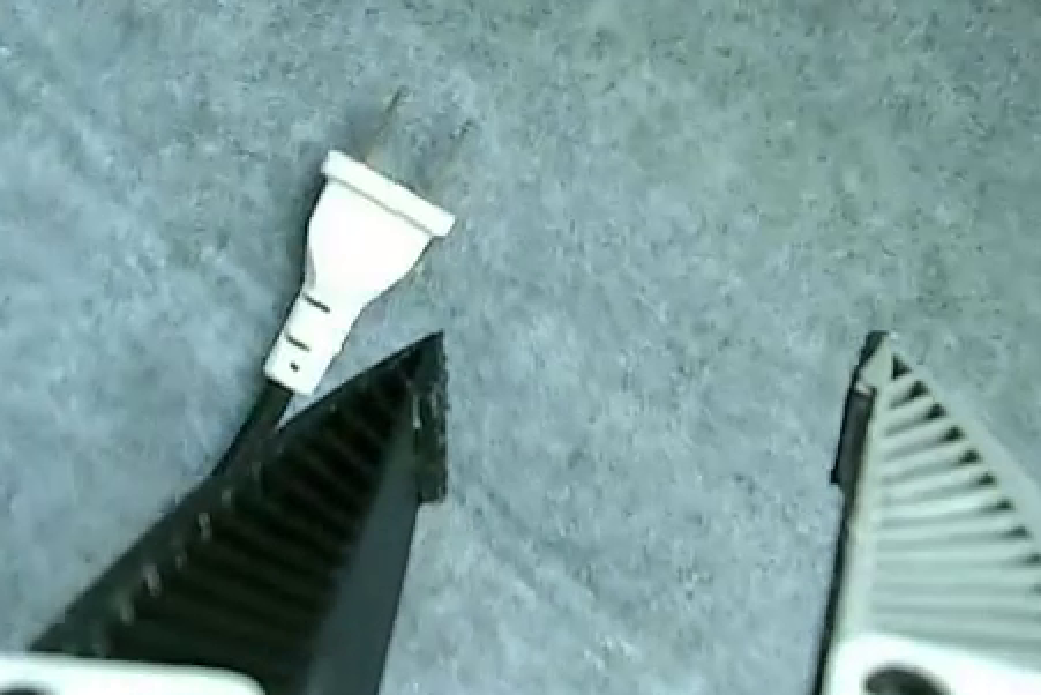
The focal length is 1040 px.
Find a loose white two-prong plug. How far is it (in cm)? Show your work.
Location: (361, 271)
Opposite edges: (274, 383), (394, 183)
Size in the image = sqrt((394 - 274)^2 + (383 - 183)^2) = 233 px
True size: about 3.9 cm
Depth = focal length * true size / size in the image = 1040 * 3.9 / 233 = 17.4 cm
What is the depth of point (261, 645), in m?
0.083
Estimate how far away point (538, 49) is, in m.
0.186
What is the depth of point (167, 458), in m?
0.177
